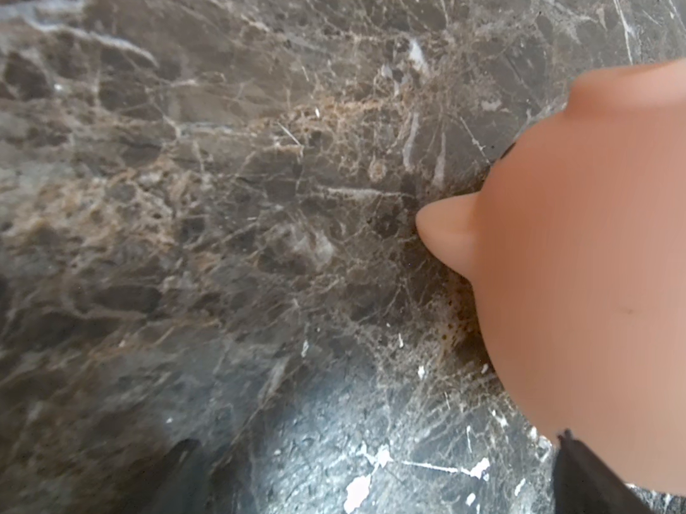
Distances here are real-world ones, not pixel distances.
Measured point to point, the spot at (535, 466) and the spot at (637, 511) are 12.3 centimeters apart.
Looking through the camera, the spot at (535, 466) is about 18.1 centimeters away.
Of the two, the spot at (233, 190) and the spot at (529, 95), the farther is the spot at (529, 95).
Measured from the camera, the closer of the spot at (312, 321) and the spot at (592, 283) is the spot at (592, 283).
The spot at (240, 358) lies at roughly 11.8 centimeters from the camera.
The depth of the spot at (637, 511) is 7.0 centimeters.
